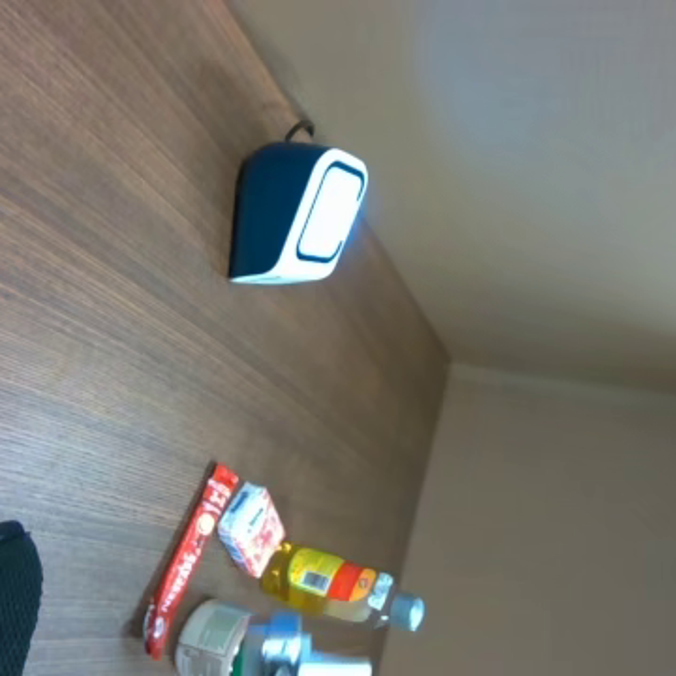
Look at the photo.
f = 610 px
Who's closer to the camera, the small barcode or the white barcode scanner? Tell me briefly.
Pretty sure it's the white barcode scanner.
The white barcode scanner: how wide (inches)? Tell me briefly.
The white barcode scanner: about 3.9 inches.
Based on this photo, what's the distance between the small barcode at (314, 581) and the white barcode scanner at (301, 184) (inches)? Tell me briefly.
The distance is about 15.2 inches.
